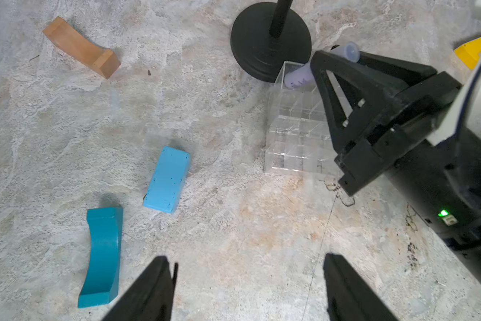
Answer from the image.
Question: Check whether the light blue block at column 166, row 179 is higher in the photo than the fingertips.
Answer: yes

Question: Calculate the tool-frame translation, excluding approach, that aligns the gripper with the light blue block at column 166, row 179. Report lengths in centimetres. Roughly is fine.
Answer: 8 cm to the left / 6 cm down

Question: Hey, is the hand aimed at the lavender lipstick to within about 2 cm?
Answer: no

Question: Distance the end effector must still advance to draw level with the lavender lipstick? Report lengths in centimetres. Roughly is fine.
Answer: 17 cm

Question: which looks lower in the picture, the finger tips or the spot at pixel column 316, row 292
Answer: the spot at pixel column 316, row 292

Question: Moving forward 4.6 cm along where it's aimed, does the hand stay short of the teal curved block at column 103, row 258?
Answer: yes

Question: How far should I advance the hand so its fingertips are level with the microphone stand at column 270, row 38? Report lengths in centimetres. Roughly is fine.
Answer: 27 cm

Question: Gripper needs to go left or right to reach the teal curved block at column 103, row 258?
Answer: left

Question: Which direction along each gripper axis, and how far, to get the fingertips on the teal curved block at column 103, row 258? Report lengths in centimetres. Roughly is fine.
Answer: 14 cm to the left / 12 cm down / 9 cm forward

